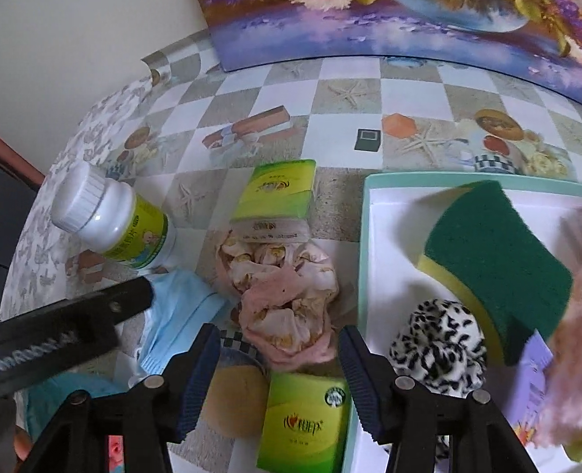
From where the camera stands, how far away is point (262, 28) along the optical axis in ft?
0.857

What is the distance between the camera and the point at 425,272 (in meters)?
0.151

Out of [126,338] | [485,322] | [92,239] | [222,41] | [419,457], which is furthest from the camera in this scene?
[222,41]

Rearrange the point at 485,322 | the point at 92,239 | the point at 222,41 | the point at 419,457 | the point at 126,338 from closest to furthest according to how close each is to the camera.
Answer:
1. the point at 419,457
2. the point at 485,322
3. the point at 92,239
4. the point at 126,338
5. the point at 222,41

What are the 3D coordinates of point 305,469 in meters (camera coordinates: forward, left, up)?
(0.105, -0.010, -0.122)

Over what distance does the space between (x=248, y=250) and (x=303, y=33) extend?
0.270 m

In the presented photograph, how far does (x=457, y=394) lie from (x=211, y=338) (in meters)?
0.109

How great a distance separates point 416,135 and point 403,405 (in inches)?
7.92

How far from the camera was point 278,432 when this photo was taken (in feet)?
0.388

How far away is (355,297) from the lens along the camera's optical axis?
162 millimetres

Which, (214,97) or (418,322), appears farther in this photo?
(214,97)

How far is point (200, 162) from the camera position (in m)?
0.254

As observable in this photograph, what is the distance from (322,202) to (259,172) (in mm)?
50

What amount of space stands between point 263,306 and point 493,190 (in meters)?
0.155

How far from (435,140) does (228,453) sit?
0.924 feet

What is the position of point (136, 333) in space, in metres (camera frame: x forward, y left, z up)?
(0.195, 0.132, -0.081)

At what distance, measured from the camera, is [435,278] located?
14.6cm

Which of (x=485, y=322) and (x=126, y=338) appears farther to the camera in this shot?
(x=126, y=338)

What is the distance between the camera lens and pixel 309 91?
0.834 ft

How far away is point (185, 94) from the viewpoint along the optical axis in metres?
0.332

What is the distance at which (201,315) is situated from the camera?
0.542 feet

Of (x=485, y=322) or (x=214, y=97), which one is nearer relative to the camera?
(x=485, y=322)

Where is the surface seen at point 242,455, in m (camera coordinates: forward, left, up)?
(0.135, 0.030, -0.144)
